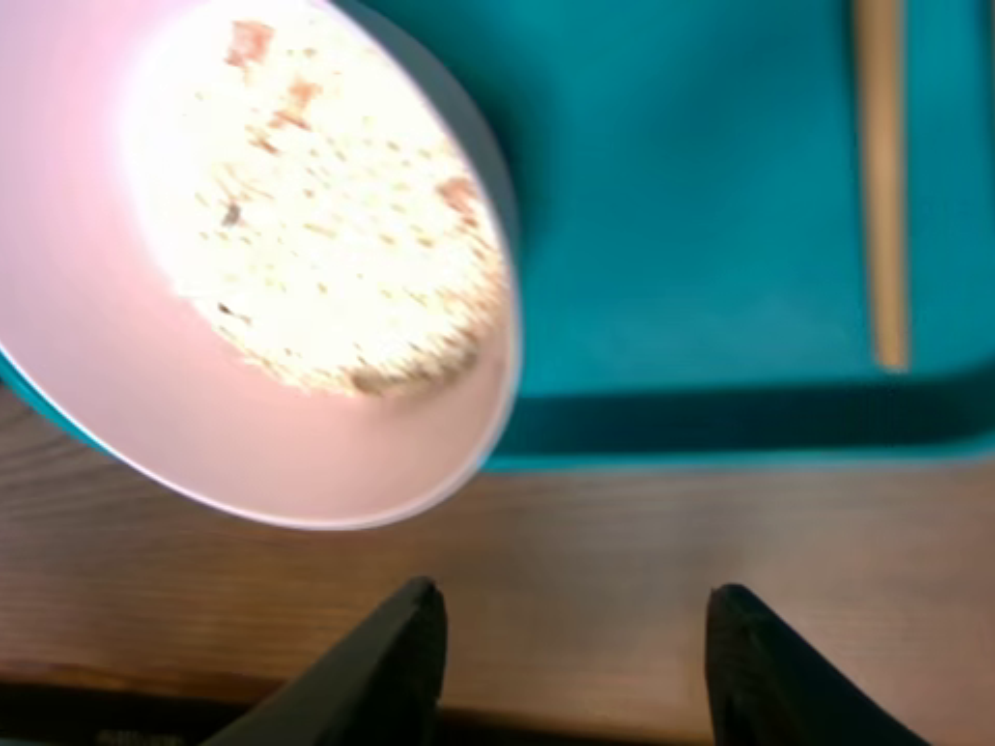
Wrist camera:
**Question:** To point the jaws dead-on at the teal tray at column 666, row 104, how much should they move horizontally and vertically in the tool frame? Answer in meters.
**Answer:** Slide 0.019 metres to the right and 0.061 metres up.

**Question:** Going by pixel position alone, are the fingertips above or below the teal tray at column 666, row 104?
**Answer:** The fingertips appear below the teal tray at column 666, row 104 in the photo.

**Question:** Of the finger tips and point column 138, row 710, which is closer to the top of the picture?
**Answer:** The finger tips are nearer the top of the picture than point column 138, row 710.

